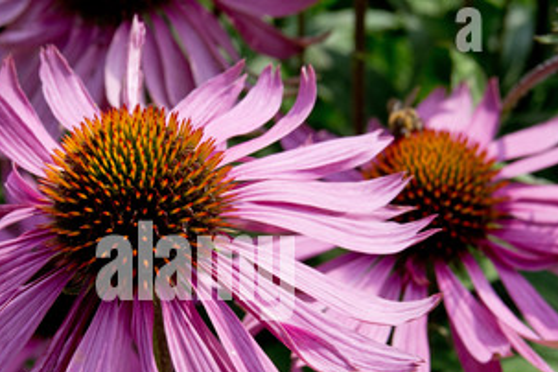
Can you estimate how wide the bristly disc floret at (x=133, y=183) actually is? Give it in cm.
3.3 centimeters

Find the depth of the pink coneflower at (x=153, y=326). Give it in cm.
22.2 centimeters

The bristly disc floret at (x=133, y=183) is how far from the camera? Give it in cm.
22.6 centimeters

